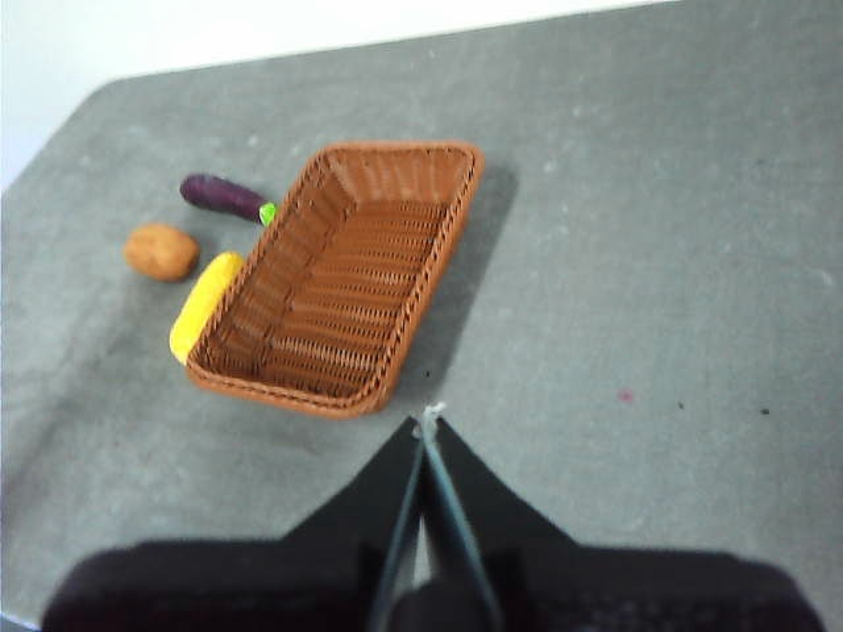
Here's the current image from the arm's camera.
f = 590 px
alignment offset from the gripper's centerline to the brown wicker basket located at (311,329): Left 11.2 cm; down 14.2 cm
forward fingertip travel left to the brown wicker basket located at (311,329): 39.7 cm
